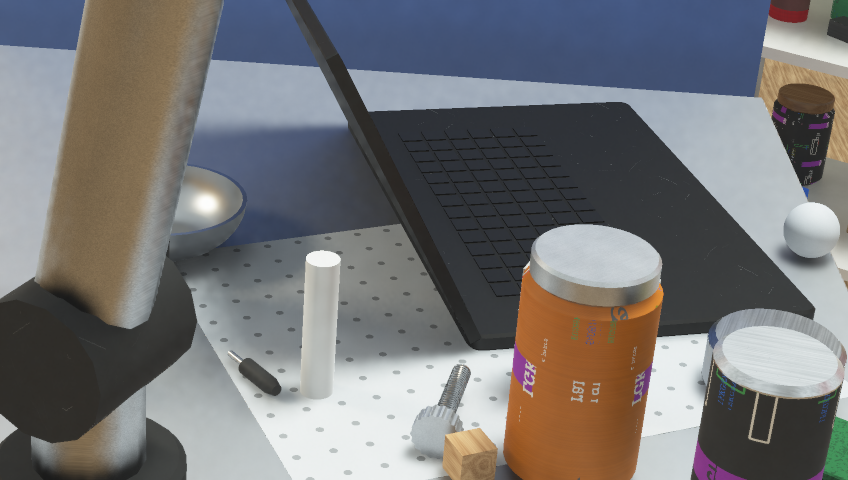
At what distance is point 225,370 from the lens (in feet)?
3.41

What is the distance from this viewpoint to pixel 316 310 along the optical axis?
3.245 ft

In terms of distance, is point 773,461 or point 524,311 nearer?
point 773,461

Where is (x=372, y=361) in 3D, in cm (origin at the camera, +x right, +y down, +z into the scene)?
(-3.2, 7.5, 106.0)

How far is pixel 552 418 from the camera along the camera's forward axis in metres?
0.92

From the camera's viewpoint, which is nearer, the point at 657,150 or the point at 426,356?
the point at 426,356

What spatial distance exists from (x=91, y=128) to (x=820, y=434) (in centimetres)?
38.7

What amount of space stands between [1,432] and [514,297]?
1.129 ft

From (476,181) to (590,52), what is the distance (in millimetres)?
337

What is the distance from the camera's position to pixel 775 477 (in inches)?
33.68

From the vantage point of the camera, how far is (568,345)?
2.946 ft

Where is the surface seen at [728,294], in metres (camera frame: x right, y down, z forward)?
(0.204, 0.037, 1.146)

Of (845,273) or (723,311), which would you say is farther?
(845,273)

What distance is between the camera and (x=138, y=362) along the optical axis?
83.3 centimetres

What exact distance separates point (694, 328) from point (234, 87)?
19.66 inches

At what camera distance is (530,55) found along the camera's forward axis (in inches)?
61.67

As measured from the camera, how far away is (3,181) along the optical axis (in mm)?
1246

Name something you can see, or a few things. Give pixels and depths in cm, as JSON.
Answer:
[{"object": "jar", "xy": [583, 355], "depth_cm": 89.8}, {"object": "laptop", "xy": [540, 187], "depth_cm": 127.2}]
